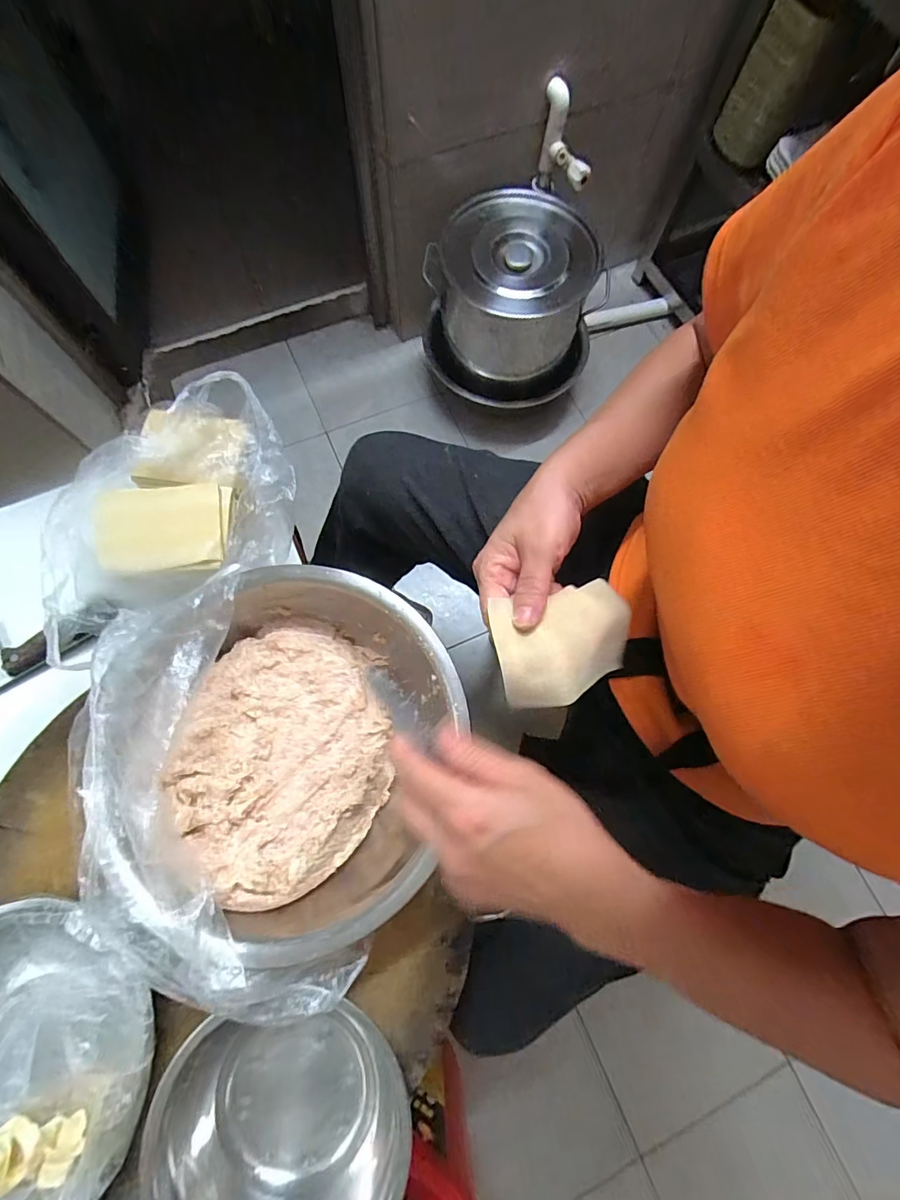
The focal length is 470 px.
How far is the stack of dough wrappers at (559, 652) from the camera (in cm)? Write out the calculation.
Edges: (489, 630), (629, 630)
Actual size ≈ 9.5 cm
Size in pixels = 629 − 489 = 140 px
Depth = focal length × actual size / size in pixels = 470 × 9.5 / 140 = 31.9 cm
